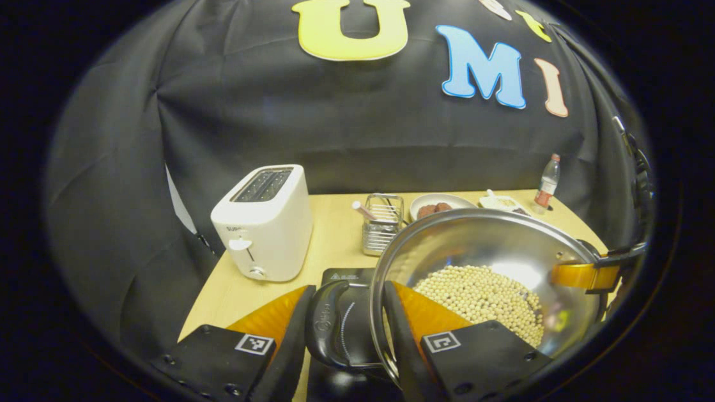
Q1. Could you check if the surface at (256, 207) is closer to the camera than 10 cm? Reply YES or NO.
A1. NO

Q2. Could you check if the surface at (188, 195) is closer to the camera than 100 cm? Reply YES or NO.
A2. YES

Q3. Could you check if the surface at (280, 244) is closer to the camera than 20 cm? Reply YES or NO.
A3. NO

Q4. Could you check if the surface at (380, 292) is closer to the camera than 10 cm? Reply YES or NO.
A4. NO

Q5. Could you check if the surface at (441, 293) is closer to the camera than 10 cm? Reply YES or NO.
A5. NO

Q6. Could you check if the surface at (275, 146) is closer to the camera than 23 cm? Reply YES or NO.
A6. NO

